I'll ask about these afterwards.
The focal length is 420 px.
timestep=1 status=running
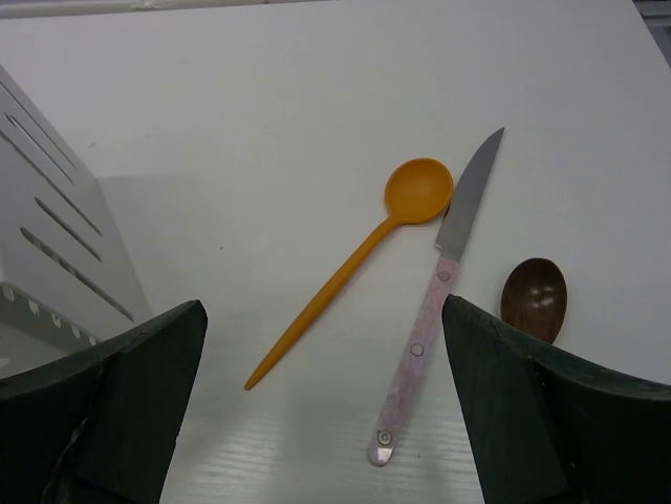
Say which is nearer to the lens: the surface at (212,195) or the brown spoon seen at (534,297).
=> Going with the brown spoon seen at (534,297).
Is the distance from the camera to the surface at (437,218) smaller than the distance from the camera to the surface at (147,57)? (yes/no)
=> Yes.
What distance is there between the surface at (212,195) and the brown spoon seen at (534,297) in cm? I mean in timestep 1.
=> Approximately 21.0 centimetres.
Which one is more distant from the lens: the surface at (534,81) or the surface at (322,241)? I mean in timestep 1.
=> I think the surface at (534,81).
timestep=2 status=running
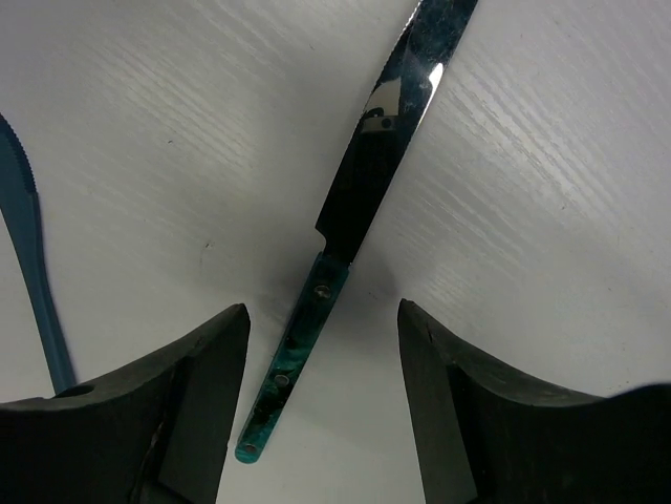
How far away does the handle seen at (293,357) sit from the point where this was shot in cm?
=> 16.9 centimetres, roughly.
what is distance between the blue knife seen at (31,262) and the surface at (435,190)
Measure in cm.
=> I get 15.2 centimetres.
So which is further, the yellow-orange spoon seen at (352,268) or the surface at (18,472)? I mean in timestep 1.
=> The yellow-orange spoon seen at (352,268) lies farther out.
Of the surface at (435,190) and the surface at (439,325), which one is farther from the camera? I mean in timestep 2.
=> I'd go with the surface at (435,190).
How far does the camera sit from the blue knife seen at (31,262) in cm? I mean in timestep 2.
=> Approximately 15.5 centimetres.
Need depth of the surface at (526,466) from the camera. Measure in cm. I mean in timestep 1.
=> 8.5 centimetres.
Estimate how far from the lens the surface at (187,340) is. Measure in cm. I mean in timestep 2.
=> It's roughly 10.4 centimetres from the lens.
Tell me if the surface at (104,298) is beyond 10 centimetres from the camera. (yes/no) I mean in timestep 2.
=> Yes.
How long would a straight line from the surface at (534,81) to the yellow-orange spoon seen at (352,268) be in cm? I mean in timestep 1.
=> Roughly 21.8 centimetres.
